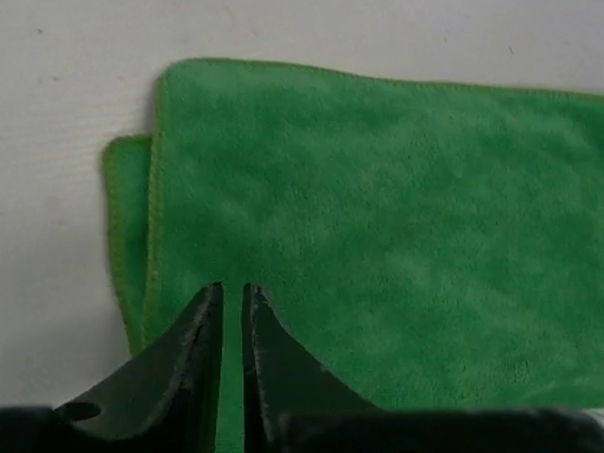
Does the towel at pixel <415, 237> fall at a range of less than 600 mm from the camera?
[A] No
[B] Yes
[B]
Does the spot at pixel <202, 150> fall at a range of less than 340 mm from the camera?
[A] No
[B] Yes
[B]
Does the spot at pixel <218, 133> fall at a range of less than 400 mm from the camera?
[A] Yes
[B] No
[A]
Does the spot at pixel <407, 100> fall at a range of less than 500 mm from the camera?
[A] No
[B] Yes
[B]
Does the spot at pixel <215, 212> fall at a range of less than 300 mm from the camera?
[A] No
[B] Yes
[B]
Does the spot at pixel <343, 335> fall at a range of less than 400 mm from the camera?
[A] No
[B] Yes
[B]
